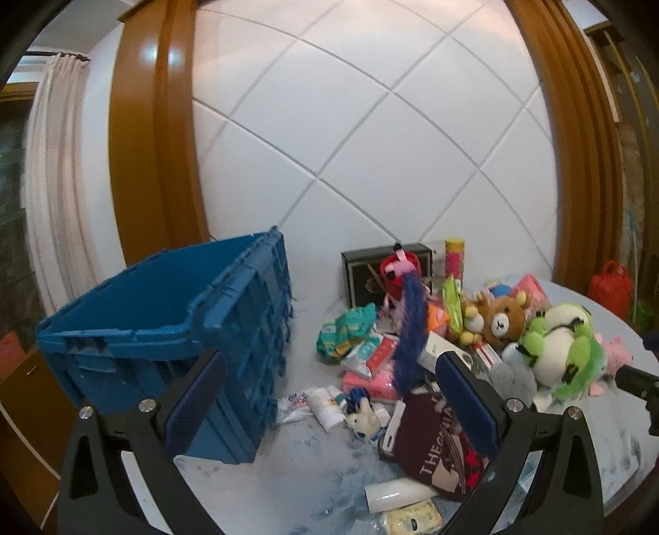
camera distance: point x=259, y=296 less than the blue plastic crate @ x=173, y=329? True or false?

False.

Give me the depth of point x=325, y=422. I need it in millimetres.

379 millimetres.

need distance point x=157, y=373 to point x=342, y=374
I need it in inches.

16.1 inches.

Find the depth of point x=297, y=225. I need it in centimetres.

88.7 centimetres.

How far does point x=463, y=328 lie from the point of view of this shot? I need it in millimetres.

514 millimetres.

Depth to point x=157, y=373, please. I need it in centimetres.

22.3 centimetres.

